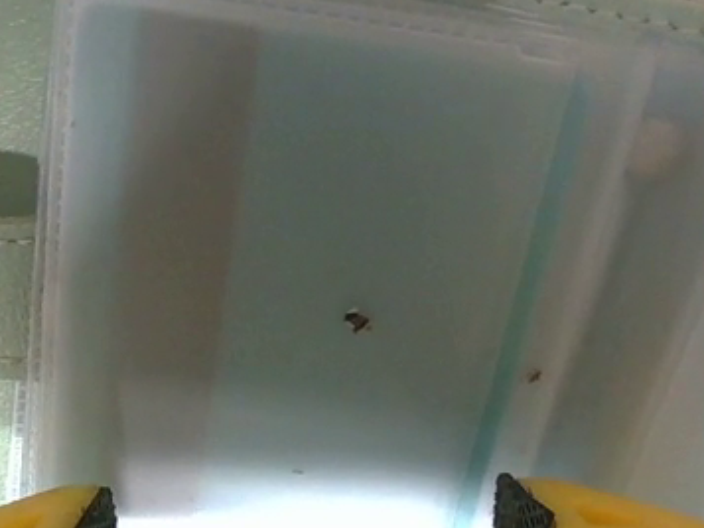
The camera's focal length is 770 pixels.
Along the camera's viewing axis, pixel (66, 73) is 85mm out.
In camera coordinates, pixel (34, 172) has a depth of 93mm.
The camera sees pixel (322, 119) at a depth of 85mm.
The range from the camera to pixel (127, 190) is 88mm.
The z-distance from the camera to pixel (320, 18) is 82mm.
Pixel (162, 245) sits 90mm from the camera.
